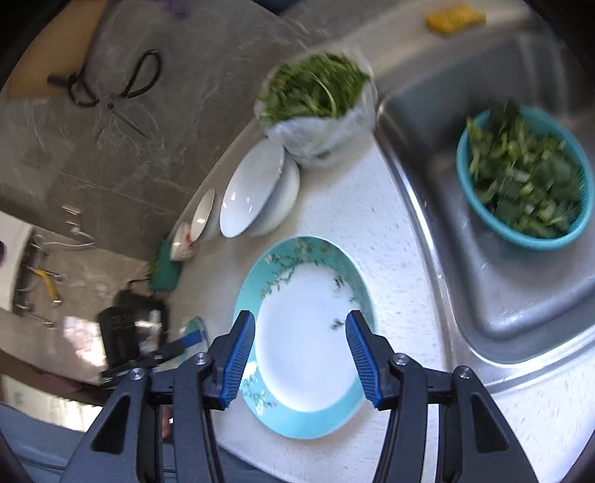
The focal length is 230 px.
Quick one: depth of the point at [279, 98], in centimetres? The distance between the lens and the point at [279, 98] is 23.7cm.
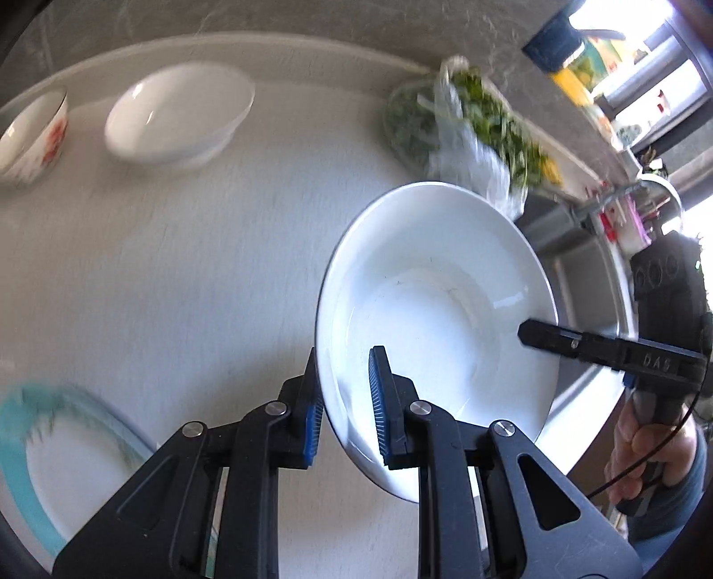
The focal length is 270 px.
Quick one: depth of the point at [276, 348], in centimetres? The distance between the lens and the point at [276, 348] is 20.0cm.
